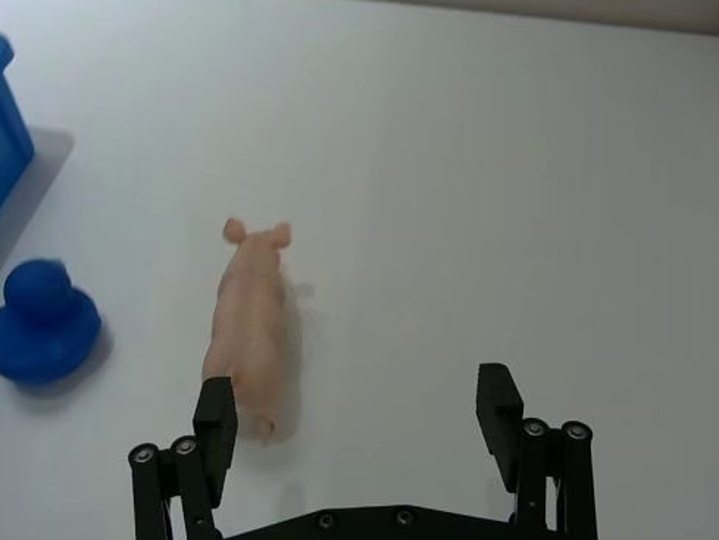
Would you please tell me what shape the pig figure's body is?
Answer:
The pig's body is long and rounded, with two small ears sticking out at the head.
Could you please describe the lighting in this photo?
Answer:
Dim and soft, with faint shadows.
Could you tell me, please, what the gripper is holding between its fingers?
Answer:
Nothing; the gripper is open.
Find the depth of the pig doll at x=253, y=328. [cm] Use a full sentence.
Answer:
From where the picture was taken, the pig doll at x=253, y=328 is about 23.4 cm away.
